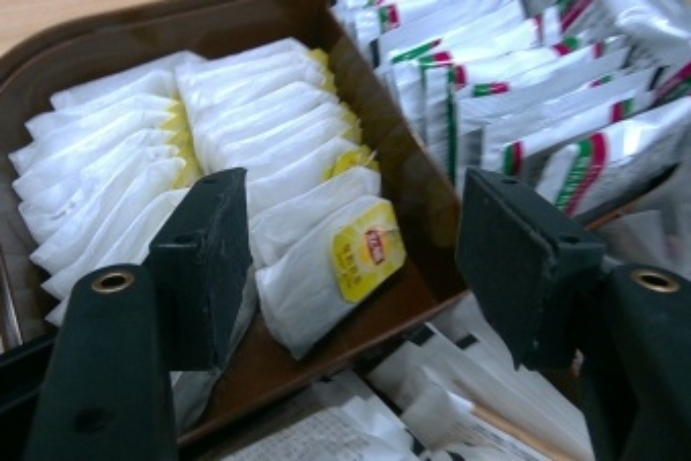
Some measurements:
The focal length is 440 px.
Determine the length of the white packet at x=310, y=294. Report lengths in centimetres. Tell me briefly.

Maybe 6.0 centimeters.

